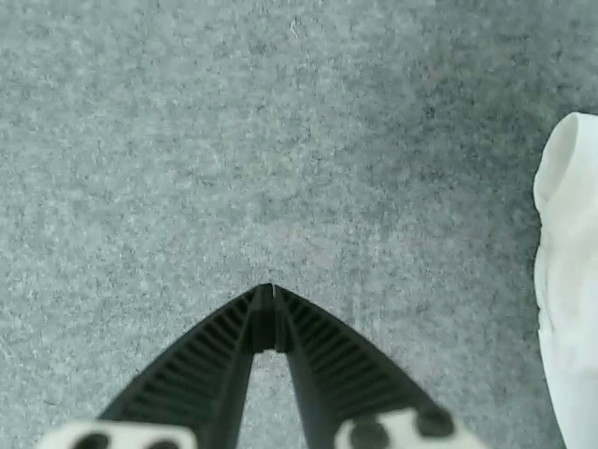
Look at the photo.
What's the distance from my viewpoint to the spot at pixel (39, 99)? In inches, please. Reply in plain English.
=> The spot at pixel (39, 99) sits 11.5 in from the camera.
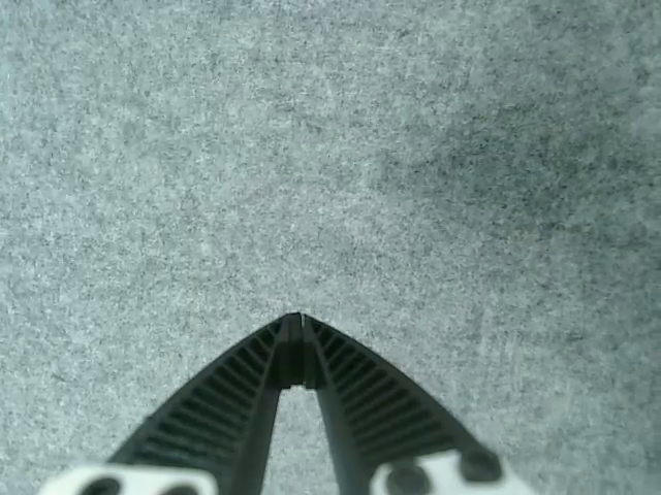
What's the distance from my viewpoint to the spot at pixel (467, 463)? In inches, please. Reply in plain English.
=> The spot at pixel (467, 463) sits 3.0 in from the camera.
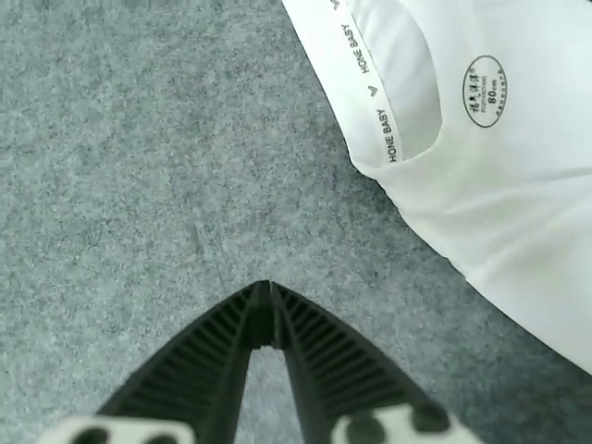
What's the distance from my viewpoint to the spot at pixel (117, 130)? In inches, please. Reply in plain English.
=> The spot at pixel (117, 130) sits 9.5 in from the camera.
